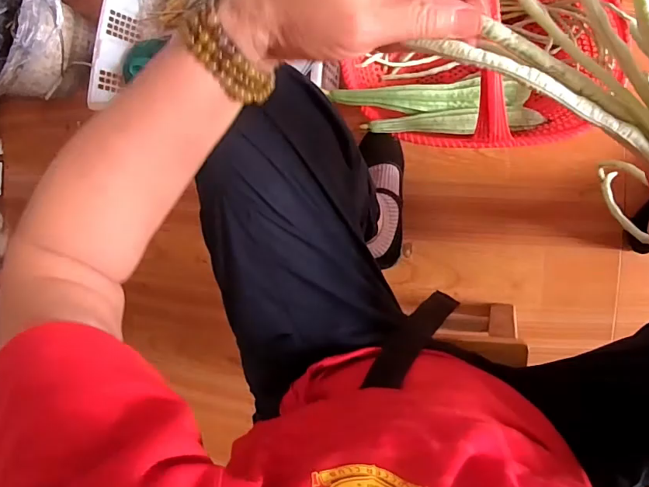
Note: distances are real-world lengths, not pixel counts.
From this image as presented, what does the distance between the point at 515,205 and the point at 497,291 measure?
148 millimetres

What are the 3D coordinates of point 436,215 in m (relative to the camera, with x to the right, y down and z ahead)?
(0.185, -0.046, 0.775)

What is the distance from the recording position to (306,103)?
1.305 ft

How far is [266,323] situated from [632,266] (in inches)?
23.71

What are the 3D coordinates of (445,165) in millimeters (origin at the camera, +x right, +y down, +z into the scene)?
(197, -128, 756)

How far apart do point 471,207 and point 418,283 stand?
157 mm

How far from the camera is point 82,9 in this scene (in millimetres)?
1007

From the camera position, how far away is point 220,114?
247 millimetres

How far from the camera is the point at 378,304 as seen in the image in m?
0.443

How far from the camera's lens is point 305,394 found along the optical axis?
0.387m

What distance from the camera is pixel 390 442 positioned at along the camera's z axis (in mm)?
241

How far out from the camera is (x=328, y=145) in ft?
1.386

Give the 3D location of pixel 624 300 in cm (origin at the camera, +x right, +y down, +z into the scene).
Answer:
(49.1, 10.6, 67.7)

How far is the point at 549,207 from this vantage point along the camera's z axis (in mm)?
721

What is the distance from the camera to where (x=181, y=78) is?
0.222m
